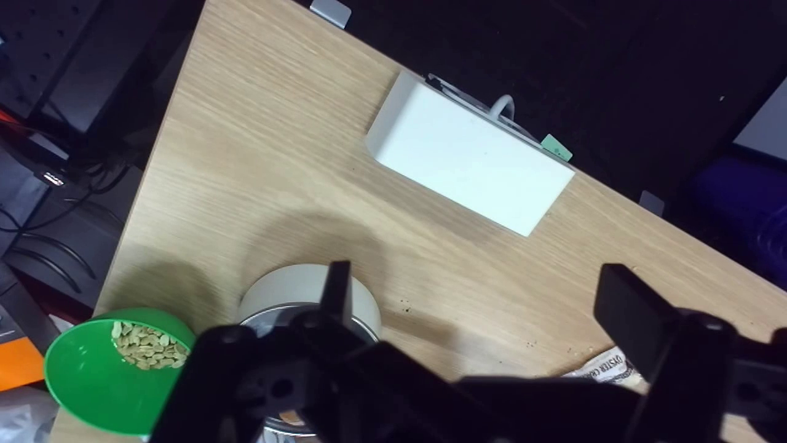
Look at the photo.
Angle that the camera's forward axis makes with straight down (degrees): 24°
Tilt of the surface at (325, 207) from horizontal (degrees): 0°
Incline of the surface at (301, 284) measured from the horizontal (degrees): 90°
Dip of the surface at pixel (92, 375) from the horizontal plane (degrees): 77°
